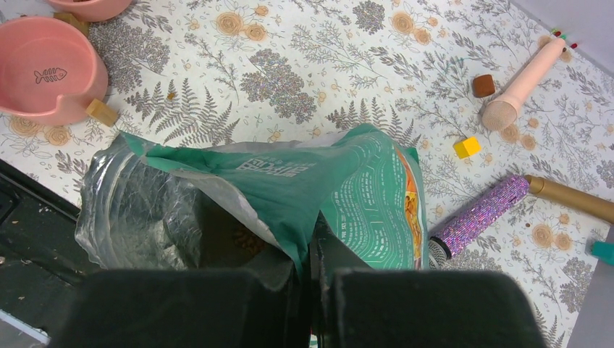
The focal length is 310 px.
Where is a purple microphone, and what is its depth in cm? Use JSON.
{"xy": [468, 225], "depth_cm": 45.8}
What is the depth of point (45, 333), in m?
0.37
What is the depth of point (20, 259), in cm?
37.8
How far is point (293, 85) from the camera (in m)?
0.48
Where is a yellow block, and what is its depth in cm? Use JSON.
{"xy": [468, 148], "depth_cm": 49.2}
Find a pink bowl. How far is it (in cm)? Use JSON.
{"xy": [54, 76], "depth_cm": 39.6}
